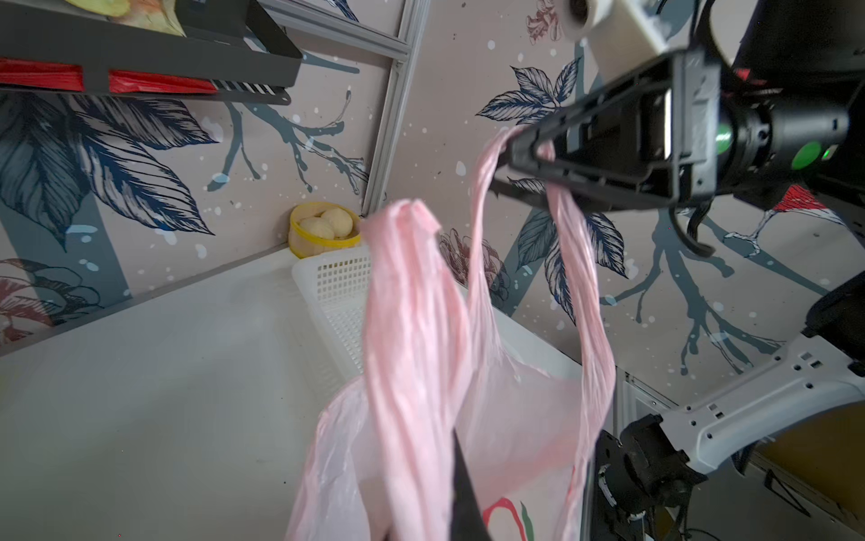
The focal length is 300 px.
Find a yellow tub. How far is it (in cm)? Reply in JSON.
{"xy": [304, 245], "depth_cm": 64.6}
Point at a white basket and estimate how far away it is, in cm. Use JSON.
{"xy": [331, 277], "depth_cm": 55.4}
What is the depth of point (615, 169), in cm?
15.9
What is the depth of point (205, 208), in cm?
54.9
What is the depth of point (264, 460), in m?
0.370
